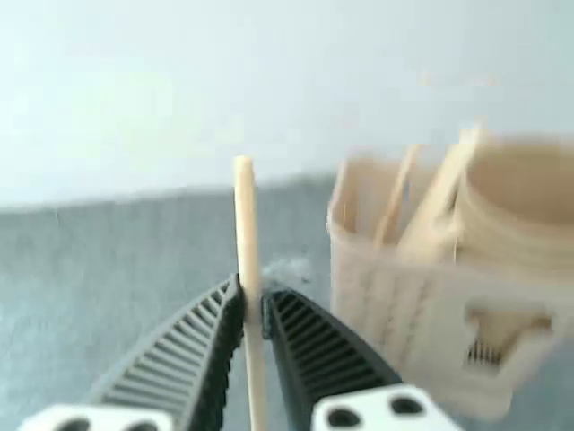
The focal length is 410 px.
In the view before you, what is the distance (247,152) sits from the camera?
472 millimetres

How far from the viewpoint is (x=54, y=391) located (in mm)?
304

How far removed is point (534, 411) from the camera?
29.0cm

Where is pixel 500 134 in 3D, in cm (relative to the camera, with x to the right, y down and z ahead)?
(25.1, -9.0, 46.9)

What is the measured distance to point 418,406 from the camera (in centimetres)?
7.4

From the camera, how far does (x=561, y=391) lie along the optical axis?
0.299m

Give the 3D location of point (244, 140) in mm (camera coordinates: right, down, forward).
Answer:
(-40, -81, 460)

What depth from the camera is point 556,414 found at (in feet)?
0.954

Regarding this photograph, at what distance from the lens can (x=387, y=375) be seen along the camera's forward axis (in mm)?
84

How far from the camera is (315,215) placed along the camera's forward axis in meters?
0.436

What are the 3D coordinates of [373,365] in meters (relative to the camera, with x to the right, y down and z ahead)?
(0.020, 0.032, 0.087)

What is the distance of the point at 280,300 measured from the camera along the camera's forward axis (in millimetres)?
112
